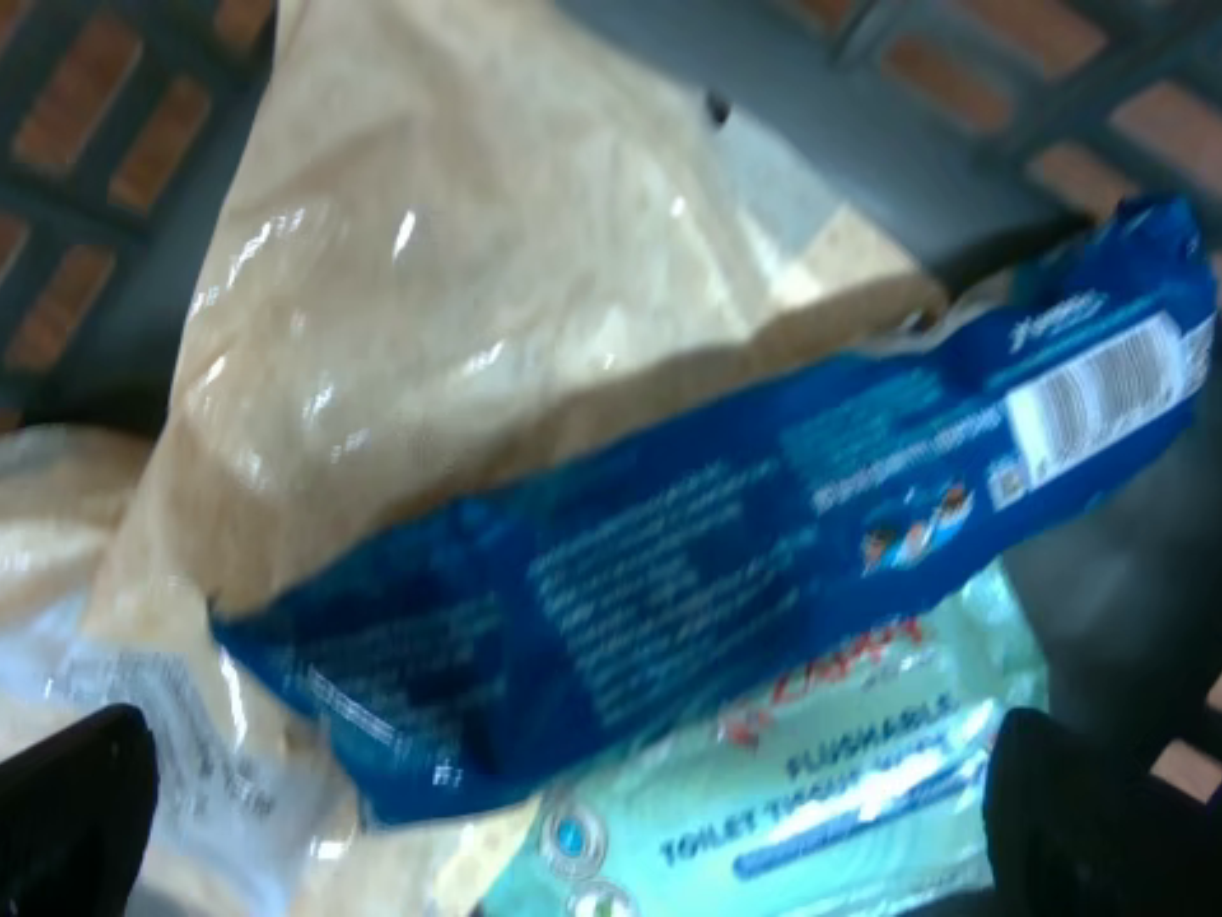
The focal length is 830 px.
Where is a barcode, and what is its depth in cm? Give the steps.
Location: (1111, 390)
Edge pixels: (1019, 442), (1182, 356)
Span in pixels = √((1182 − 1019)² + (442 − 356)²) = 184 px
True span ≈ 3.3 cm
Distance = focal length × true span / span in pixels = 830 × 3.3 / 184 = 14.9 cm
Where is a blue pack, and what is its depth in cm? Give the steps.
Location: (551, 620)
Edge pixels: (323, 723), (1210, 330)
Span in pixels = √((1210 − 323)² + (723 − 330)²) = 970 px
True span ≈ 16.6 cm
Distance = focal length × true span / span in pixels = 830 × 16.6 / 970 = 14.2 cm
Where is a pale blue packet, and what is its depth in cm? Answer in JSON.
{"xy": [795, 811], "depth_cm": 15.9}
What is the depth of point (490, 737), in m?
0.131
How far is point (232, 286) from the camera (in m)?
0.148
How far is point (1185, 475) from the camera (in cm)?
17.7
